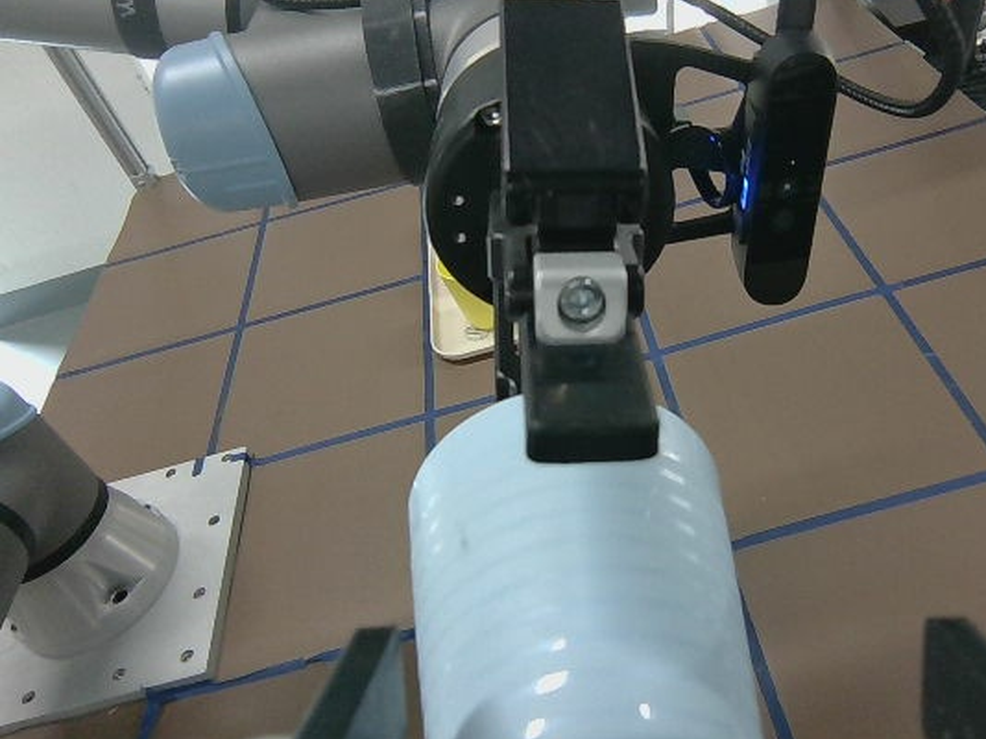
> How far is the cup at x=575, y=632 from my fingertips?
0.016 meters.
